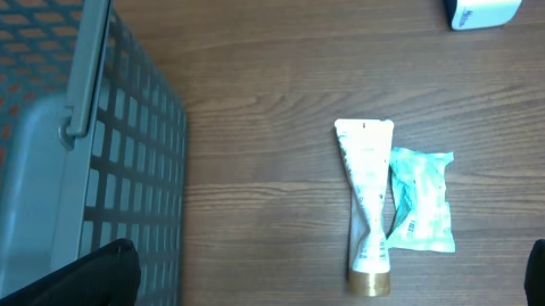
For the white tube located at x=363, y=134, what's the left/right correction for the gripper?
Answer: right 47 millimeters
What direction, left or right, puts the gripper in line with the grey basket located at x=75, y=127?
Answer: left
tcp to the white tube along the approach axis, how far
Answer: 350 millimeters
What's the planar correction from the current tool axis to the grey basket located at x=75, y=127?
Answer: left 154 millimeters, down 26 millimeters
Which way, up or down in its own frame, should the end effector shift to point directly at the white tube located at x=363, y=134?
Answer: down
